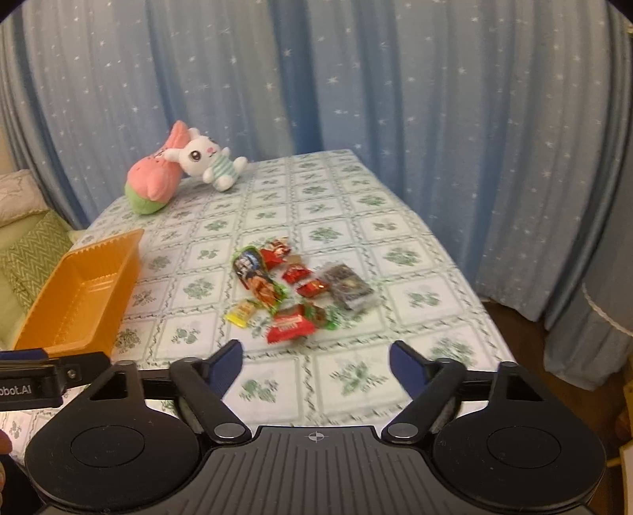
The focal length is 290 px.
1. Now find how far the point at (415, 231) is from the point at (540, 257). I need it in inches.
The distance separating the point at (540, 257) and the point at (415, 231) is roughly 36.0 inches.
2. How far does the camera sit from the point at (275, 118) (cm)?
The point at (275, 118) has a depth from the camera of 76.1 centimetres.
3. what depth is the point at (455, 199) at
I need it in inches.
The point at (455, 199) has a depth from the camera of 34.8 inches.
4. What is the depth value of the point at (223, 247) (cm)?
Relative to the camera, the point at (223, 247) sits at a depth of 49.2 centimetres.
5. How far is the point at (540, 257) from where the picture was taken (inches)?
Relative to the camera, the point at (540, 257) sits at a depth of 37.9 inches.
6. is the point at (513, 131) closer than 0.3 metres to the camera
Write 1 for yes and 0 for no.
0
